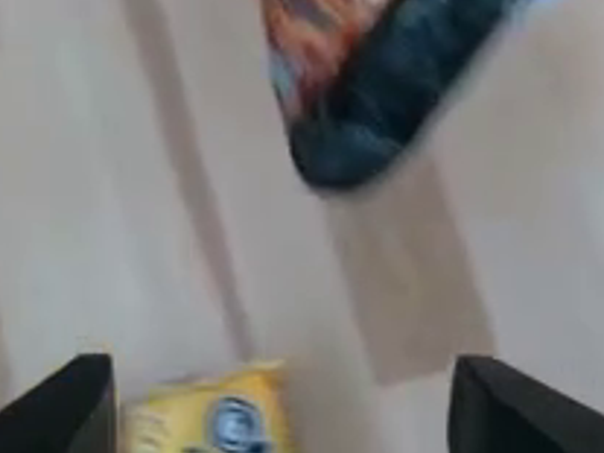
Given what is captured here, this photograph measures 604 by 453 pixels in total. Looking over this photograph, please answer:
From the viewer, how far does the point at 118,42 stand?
41.7 centimetres

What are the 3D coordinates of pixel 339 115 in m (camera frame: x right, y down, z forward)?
(0.006, -0.018, 0.158)

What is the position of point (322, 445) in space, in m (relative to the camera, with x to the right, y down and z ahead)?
(0.007, 0.084, 0.364)

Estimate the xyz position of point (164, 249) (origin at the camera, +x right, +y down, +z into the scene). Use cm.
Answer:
(-5.9, 1.0, 39.9)

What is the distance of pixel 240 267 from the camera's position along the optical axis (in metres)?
0.385

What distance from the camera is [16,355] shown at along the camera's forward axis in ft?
1.388

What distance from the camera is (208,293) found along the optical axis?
38.9 centimetres

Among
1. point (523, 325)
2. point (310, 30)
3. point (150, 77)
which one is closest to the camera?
point (310, 30)

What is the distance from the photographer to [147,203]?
1.325 ft

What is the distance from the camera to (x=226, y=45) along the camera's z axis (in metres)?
0.396

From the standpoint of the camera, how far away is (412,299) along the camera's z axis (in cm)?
35.7

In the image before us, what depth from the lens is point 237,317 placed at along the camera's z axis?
0.383 m

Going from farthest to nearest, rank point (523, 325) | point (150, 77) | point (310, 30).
point (150, 77) → point (523, 325) → point (310, 30)

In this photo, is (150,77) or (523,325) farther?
(150,77)

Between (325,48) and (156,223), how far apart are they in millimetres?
250

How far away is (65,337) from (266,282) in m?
0.101

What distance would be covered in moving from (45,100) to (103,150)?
4.2cm

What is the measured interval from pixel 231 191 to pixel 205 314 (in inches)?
2.04

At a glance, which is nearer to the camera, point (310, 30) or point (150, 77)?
point (310, 30)

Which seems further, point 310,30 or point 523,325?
point 523,325

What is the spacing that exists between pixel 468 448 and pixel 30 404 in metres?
0.046

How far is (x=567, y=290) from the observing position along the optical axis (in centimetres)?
33.7

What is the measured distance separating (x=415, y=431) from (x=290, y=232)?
90mm
